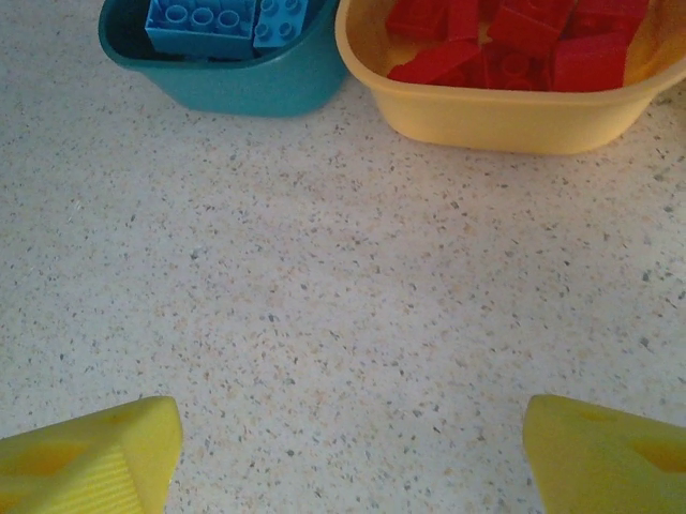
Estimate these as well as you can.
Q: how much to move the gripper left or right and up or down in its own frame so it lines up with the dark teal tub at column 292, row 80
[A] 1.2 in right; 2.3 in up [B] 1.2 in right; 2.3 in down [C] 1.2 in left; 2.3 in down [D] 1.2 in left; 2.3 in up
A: D
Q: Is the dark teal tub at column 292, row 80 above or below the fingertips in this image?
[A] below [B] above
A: B
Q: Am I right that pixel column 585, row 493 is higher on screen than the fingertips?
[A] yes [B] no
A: B
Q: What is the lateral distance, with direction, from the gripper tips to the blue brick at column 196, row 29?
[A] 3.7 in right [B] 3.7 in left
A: B
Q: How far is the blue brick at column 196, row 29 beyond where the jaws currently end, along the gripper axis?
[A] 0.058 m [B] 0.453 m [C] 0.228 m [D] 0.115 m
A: C
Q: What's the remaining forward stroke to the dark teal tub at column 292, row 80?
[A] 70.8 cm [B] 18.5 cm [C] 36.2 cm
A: B
